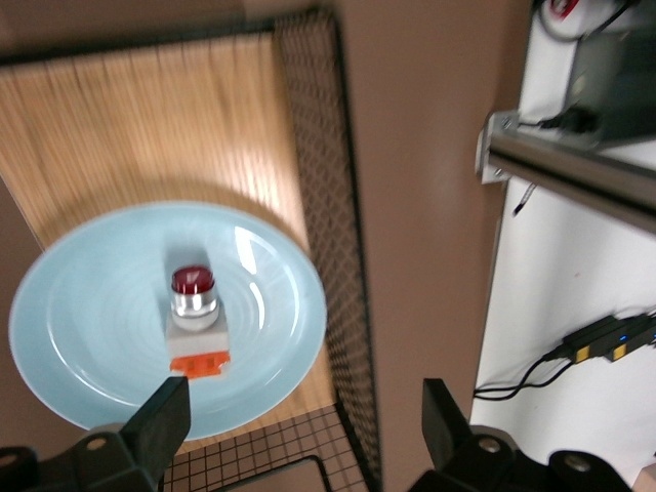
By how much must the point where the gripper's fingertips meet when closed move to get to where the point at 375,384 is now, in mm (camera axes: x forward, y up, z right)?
(47, -9, 34)

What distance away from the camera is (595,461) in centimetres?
9.5

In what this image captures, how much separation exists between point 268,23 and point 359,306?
0.514 feet

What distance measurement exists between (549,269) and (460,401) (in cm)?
26.4

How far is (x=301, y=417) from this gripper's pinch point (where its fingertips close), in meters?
0.196

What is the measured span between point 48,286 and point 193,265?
7.9 centimetres

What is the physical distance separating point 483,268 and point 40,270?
0.493m

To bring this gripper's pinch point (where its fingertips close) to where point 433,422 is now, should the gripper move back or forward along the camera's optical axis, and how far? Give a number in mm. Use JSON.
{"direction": "back", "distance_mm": 29}

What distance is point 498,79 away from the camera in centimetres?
42.7

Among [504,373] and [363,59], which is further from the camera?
[504,373]

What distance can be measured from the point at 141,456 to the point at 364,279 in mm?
109

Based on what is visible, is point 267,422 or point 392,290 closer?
point 267,422

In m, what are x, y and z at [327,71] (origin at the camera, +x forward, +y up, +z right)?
(0.148, 0.067, -0.001)

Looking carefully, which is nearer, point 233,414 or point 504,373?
point 233,414

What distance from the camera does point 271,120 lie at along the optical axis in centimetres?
22.9

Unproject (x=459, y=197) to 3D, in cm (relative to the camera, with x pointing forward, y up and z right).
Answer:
(48.0, 6.4, 15.5)

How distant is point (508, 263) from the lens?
1.819 ft

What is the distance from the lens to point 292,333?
290 mm

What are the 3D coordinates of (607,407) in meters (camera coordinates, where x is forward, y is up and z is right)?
(0.830, -0.331, 0.582)

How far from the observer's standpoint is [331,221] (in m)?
0.206

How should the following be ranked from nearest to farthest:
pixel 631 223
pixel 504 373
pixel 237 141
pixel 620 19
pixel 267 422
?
1. pixel 237 141
2. pixel 631 223
3. pixel 267 422
4. pixel 620 19
5. pixel 504 373

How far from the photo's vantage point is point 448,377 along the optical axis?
2.063ft

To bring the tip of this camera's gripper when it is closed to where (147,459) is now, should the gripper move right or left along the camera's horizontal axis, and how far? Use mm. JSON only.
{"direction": "left", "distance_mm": 44}

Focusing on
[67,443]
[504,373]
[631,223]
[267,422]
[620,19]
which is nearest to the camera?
[631,223]

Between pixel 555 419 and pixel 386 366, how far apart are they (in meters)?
0.456

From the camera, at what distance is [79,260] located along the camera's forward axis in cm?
22.6

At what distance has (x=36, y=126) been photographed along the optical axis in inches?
7.83
